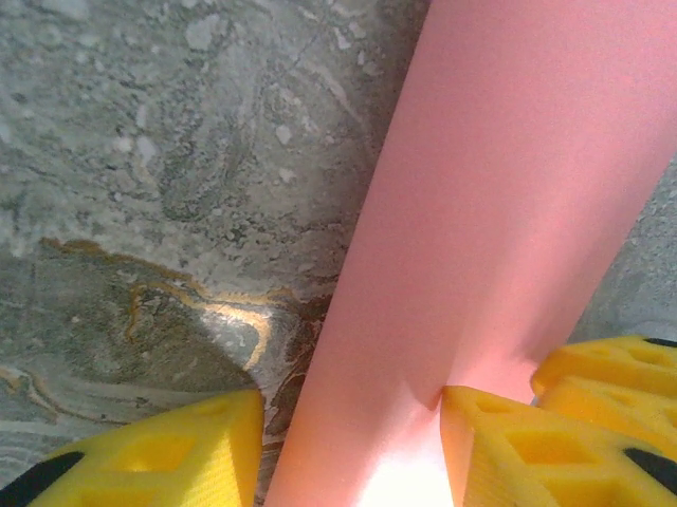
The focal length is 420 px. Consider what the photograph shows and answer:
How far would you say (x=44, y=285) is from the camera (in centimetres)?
6.3

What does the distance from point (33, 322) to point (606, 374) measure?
0.428 ft

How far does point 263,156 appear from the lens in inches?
2.68

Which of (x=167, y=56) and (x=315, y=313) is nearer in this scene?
(x=167, y=56)

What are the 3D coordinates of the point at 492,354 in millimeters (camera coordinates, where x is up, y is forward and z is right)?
(-25, 102, 37)

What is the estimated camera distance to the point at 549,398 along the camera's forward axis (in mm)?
106

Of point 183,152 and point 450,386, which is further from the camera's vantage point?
point 450,386

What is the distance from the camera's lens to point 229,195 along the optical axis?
0.225 ft

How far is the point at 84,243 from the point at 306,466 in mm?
69

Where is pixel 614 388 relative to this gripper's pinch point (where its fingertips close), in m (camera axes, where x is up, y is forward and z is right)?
(0.002, 0.007, 0.065)

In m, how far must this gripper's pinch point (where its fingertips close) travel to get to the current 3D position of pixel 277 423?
0.018

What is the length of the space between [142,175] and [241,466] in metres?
0.055

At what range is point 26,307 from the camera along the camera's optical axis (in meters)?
0.063

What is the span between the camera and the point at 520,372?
0.381 ft

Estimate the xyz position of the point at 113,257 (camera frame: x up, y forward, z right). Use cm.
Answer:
(0.0, 6.5, -3.6)

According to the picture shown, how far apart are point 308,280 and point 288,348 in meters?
0.017

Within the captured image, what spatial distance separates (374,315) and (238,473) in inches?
1.53

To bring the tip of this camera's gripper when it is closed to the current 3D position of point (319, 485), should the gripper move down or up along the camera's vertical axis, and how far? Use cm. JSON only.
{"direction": "down", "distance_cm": 2.0}

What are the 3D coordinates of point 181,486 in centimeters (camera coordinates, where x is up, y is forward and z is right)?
(-3.1, 5.5, -2.2)

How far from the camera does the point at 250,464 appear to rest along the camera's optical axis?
8.4 cm

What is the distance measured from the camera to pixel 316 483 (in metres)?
0.097

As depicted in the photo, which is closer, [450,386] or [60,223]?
[60,223]

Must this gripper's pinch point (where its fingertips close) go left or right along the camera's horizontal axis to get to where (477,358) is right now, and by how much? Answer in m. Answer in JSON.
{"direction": "right", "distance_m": 0.031}

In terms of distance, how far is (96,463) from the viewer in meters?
0.061
